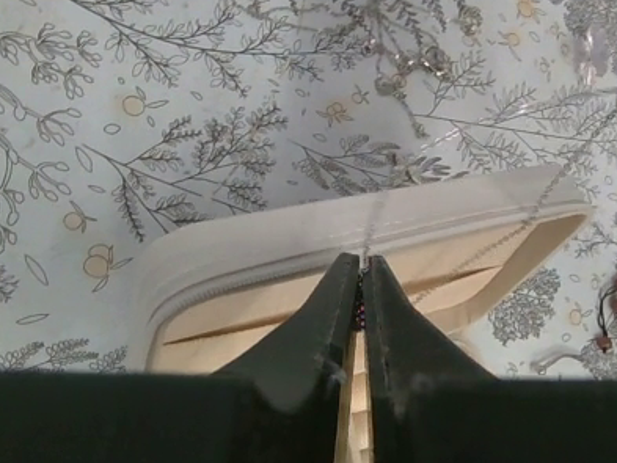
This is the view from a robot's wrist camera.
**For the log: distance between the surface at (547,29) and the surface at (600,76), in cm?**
4.9 centimeters

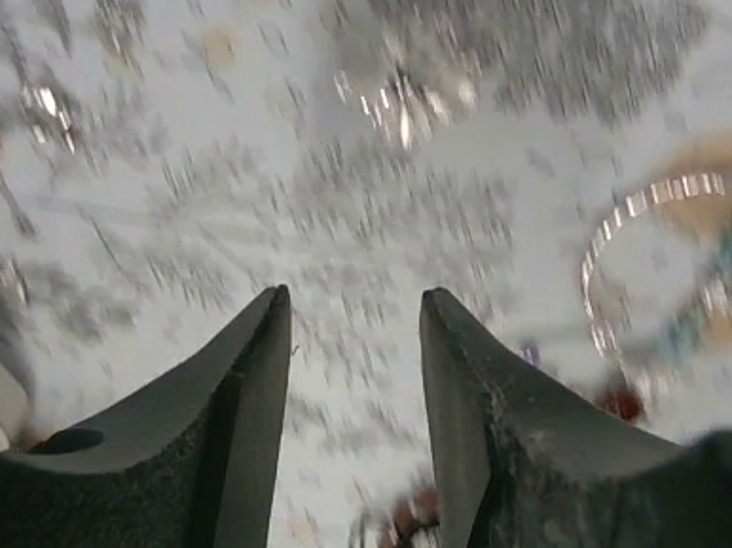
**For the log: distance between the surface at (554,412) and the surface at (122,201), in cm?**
18.6 centimeters

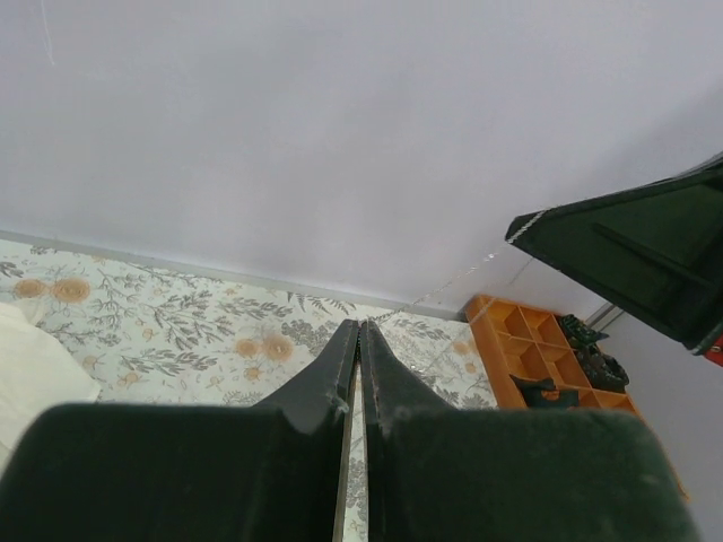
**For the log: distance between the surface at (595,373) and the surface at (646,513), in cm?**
81.8 centimeters

